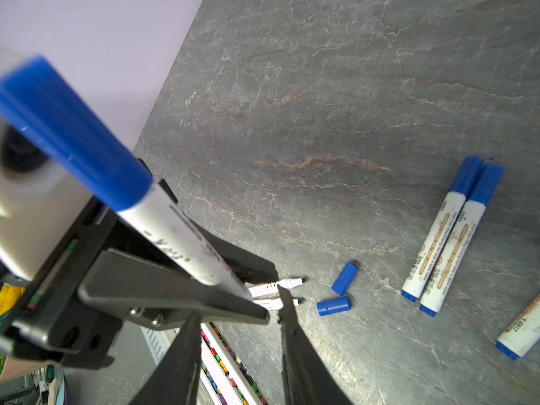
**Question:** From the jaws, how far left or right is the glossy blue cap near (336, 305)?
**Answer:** 4.2 inches right

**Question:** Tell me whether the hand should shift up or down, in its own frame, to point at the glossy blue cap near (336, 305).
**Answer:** down

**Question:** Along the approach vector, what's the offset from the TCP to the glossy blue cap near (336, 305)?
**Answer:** 4.2 inches

